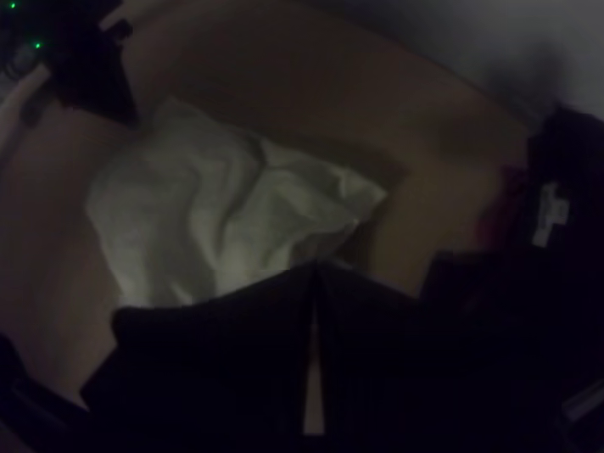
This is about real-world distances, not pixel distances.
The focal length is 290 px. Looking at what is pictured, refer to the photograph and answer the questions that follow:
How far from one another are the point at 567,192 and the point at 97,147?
0.485 metres

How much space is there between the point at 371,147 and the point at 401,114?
6.1 centimetres

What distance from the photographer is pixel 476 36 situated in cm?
33.4

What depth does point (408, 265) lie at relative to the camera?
0.245 m

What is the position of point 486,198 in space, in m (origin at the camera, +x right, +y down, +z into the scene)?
(0.192, -0.024, 0.260)

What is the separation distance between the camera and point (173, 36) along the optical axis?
1.251 ft

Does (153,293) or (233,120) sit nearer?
(153,293)

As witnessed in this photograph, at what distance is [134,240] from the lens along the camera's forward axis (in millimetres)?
257

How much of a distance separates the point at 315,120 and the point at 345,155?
0.056 metres

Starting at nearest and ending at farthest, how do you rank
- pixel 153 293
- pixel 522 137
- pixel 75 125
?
pixel 153 293, pixel 522 137, pixel 75 125

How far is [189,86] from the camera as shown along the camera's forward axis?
332mm

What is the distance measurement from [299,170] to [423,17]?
0.408 meters

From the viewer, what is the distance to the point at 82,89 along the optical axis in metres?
0.179

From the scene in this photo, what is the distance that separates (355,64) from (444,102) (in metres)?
0.125

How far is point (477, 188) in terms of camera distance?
10.39 inches

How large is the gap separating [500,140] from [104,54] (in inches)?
17.46

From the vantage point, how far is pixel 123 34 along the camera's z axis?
0.725 ft

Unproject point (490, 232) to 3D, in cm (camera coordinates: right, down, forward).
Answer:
(18.6, 1.1, 24.6)

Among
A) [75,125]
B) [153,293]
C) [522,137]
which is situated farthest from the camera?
[75,125]

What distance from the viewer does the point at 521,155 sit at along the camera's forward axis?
274mm

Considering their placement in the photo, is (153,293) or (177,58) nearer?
(153,293)

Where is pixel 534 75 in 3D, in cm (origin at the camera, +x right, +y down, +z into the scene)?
(37.0, -22.9, 30.6)
